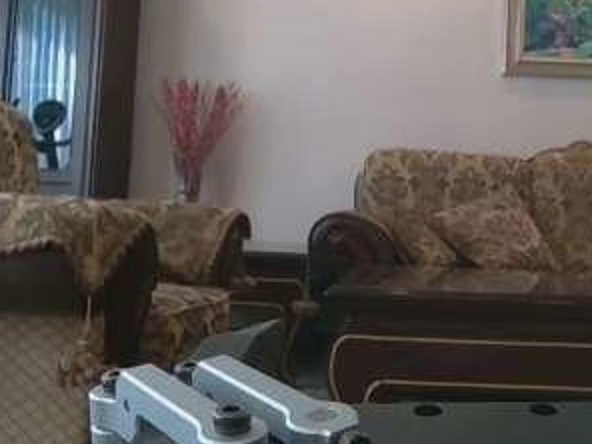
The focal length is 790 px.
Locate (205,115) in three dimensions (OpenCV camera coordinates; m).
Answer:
(-0.419, -0.510, 3.811)

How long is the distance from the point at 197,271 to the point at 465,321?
89.1 centimetres

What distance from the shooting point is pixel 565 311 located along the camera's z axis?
1.611m

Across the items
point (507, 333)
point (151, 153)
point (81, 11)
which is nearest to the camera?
point (507, 333)

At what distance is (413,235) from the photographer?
2967 millimetres

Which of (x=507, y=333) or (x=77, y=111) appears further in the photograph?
(x=77, y=111)

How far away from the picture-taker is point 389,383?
5.548 ft

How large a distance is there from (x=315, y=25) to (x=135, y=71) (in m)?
0.897

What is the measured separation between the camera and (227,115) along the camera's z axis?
12.564ft

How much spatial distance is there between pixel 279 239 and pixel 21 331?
7.327 feet

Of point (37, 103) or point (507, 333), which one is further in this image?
point (37, 103)

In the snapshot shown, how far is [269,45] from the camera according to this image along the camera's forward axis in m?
3.846

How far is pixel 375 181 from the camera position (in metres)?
3.453

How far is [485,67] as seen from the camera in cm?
366.7

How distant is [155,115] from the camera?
394.0 centimetres

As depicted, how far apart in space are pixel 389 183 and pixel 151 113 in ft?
4.133

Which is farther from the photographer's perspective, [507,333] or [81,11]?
[81,11]

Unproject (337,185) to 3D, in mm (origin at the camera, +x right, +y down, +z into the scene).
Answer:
(201, -179, 3788)

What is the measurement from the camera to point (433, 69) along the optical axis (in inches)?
146.06

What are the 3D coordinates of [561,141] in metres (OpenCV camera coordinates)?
(1.259, -0.383, 3.606)

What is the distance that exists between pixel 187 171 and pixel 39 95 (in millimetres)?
713

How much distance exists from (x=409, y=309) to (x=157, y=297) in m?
0.610

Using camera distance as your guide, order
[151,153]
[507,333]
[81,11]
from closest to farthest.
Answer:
[507,333] → [81,11] → [151,153]
